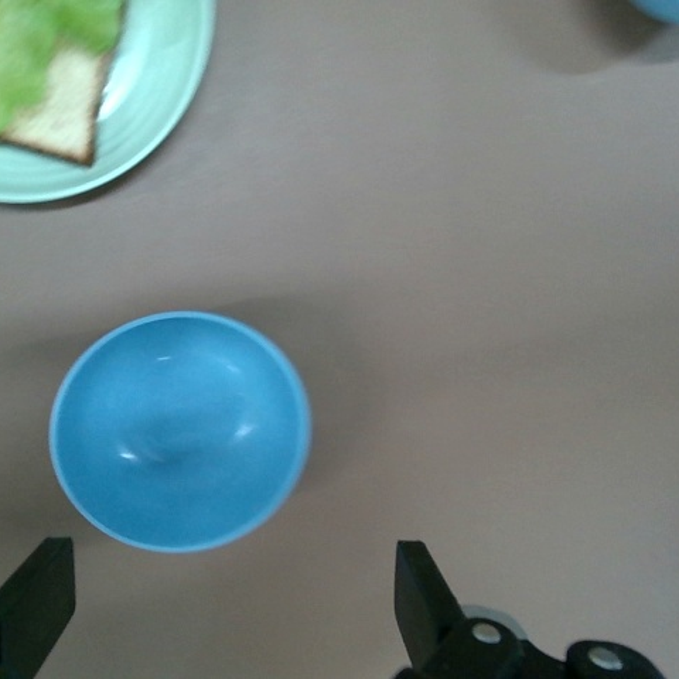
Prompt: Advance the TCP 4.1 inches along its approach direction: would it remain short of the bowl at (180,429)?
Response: Yep.

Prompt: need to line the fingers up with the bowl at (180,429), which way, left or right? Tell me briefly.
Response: Left, no doubt.

